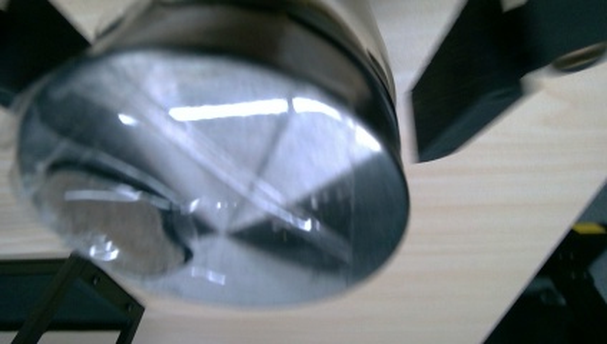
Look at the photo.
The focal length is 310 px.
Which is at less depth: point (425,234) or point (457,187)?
Point (457,187).

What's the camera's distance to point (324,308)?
0.371 m.

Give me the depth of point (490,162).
0.201 m.

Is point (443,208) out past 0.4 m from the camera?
No.

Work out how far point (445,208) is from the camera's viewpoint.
0.235 m.

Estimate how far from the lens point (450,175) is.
0.211 m.

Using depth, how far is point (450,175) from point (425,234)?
0.068 m.

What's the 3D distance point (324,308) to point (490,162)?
0.259 m.

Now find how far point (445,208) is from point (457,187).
0.024 m.

